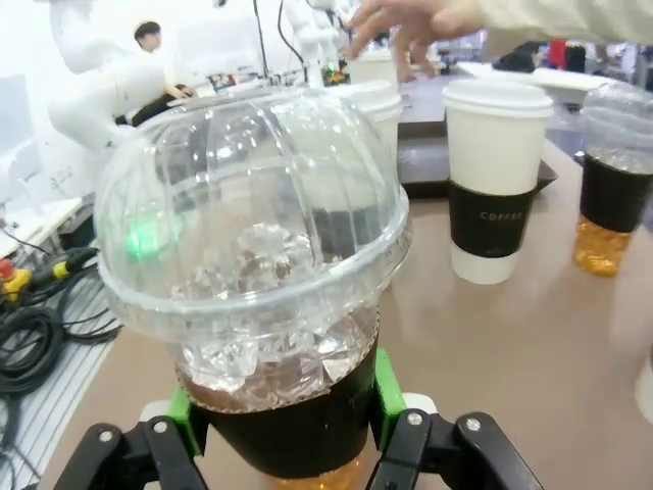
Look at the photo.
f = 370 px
Tell me how far into the scene point 628,205 sits, measured from the camera. Roughly is fine. 9 inches
Tell me how far into the scene point 108,152 sits, measured from the camera. Roughly is fine. 23 inches
Tell me how far into the scene point 50,51 sits, measured from the camera. Roughly is fine. 50 inches
Tell me how far into the scene point 116,240 sits, measured from the camera. Roughly is fine. 3 inches
Tell me how far into the scene point 500,67 sits, measured from the camera. Roughly is fine. 63 inches
